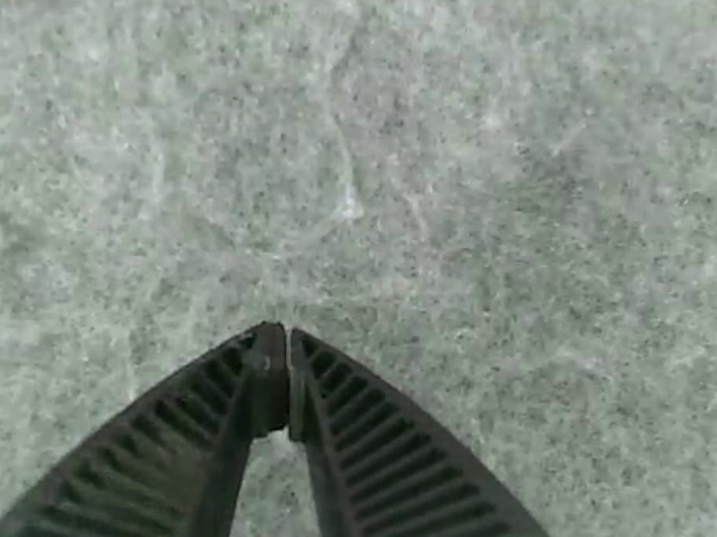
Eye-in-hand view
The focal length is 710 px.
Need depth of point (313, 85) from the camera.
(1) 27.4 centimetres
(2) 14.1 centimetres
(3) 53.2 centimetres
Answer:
2
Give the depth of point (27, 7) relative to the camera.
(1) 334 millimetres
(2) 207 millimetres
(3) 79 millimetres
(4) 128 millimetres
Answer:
4
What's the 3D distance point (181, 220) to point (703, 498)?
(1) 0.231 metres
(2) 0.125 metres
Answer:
2
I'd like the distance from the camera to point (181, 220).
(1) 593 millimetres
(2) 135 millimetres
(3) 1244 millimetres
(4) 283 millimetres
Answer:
2
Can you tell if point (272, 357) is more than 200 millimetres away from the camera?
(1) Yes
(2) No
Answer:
2
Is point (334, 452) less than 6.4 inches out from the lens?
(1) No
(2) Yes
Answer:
2
